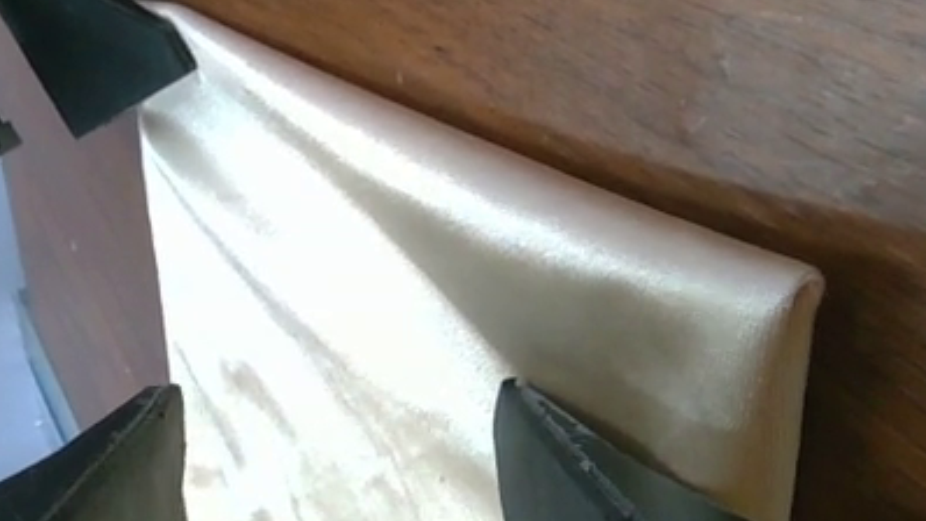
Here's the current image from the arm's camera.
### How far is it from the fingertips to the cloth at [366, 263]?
My estimate: 0.04 meters.

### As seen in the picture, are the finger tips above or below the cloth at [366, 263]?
In the picture, the finger tips are below the cloth at [366, 263].

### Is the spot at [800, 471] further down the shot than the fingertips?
Yes.

